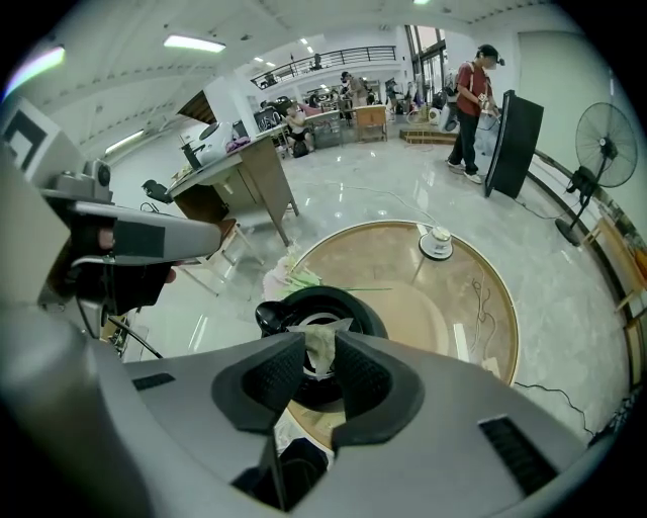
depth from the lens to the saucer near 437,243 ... 0.310 meters.
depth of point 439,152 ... 1.824 meters.
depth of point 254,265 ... 1.141 meters.
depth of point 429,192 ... 1.203 meters.
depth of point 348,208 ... 1.303 meters.
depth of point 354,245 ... 0.473 meters.
